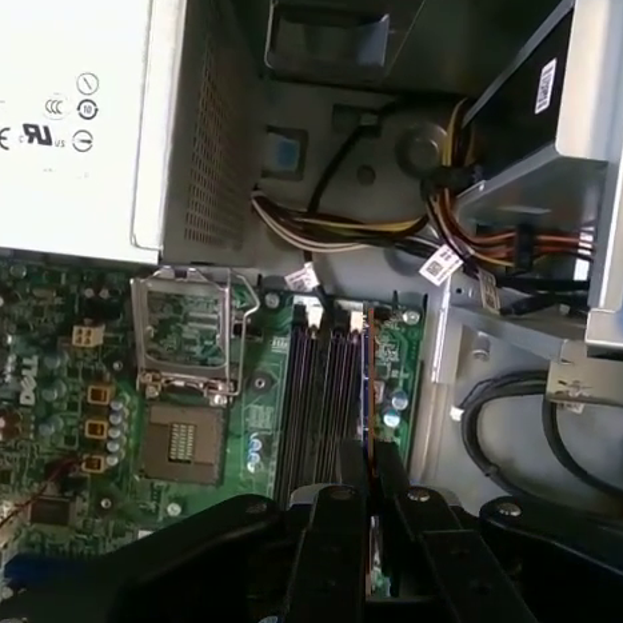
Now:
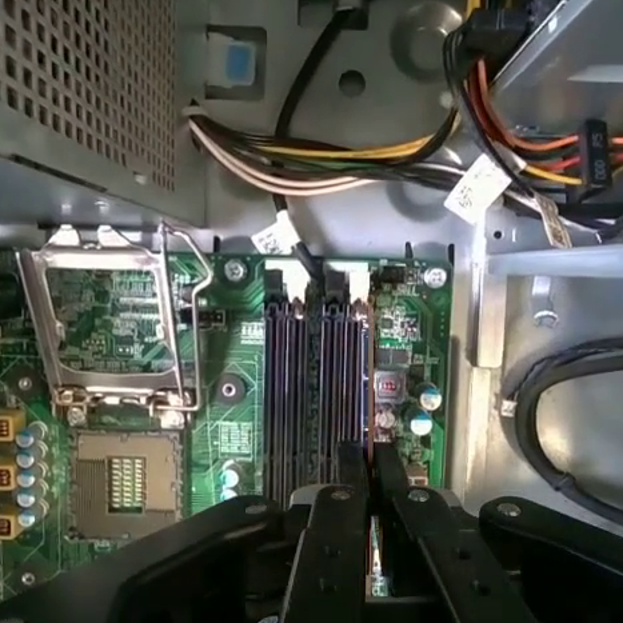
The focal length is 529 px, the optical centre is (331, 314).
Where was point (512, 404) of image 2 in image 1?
[460, 412]
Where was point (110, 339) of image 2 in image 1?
[179, 340]
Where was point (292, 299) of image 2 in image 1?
[311, 325]
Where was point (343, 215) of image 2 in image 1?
[350, 266]
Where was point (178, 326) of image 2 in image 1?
[230, 336]
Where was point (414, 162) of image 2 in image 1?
[404, 235]
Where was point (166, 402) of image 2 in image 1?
[216, 387]
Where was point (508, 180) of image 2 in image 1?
[461, 262]
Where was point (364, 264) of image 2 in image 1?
[362, 304]
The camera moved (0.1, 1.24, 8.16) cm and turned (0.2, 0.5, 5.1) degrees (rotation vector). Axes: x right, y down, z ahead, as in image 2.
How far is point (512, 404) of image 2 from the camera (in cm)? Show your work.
In image 1: (460, 412)
Lens distortion: small
With the camera's turn undone = (460, 412) rotated by (-0.2, -0.5, -5.1) degrees = (463, 402)
Disparity in x = 463 - 512 = -49 px
Pixels from centre = 463 - 331 = 132 px
Depth = (focal length * move right - pixels from centre * move ahead) / disparity = (529 * 0.1 - 132 * 8.16) / (-49) = (52.9 - 1077.12) / (-49) = -1024.22 / (-49) = 20.9 cm
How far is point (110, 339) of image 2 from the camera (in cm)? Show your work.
In image 1: (179, 340)
Lens distortion: small
With the camera's turn undone = (179, 340) rotated by (-0.2, -0.5, -5.1) degrees = (177, 356)
Disparity in x = 177 - 110 = 67 px
Pixels from centre = 177 - 331 = -154 px
Depth = (focal length * move right - pixels from centre * move ahead) / disparity = (529 * 0.1 - (-154) * 8.16) / 67 = (52.9 - (-1256.64)) / 67 = 1309.54 / 67 = 19.5 cm
